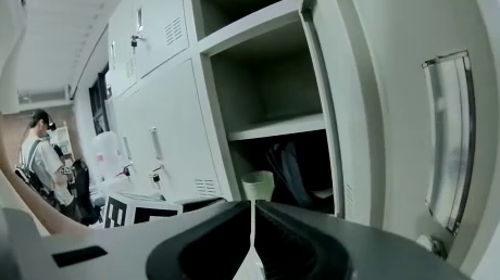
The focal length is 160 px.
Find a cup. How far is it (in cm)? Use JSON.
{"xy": [257, 186], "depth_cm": 36.6}
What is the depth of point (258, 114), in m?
0.631
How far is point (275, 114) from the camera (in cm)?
71.4
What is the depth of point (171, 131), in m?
0.450
